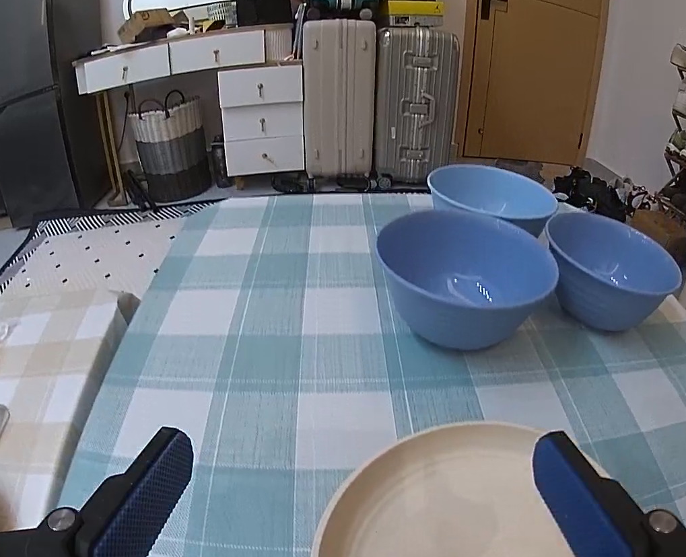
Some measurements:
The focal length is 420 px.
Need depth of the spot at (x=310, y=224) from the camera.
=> 0.60 meters
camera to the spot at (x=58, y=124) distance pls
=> 1.42 meters
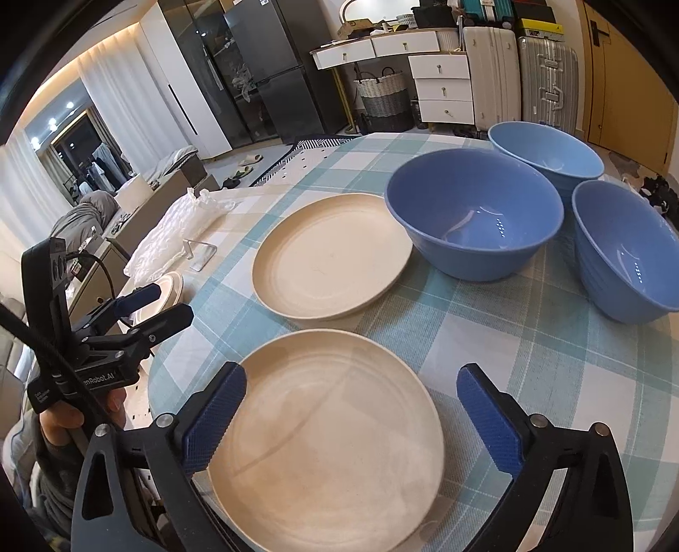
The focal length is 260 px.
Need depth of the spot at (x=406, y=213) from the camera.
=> 0.21 meters
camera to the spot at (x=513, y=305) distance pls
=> 0.19 meters
